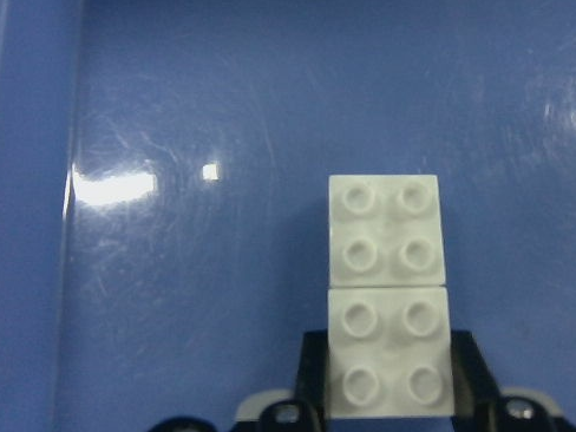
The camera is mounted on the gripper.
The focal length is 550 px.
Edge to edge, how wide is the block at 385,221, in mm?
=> 31 mm
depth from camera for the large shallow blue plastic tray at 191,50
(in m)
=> 0.192 m
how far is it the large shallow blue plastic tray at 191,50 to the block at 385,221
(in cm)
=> 9.5 cm
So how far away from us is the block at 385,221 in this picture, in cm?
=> 15.3 cm
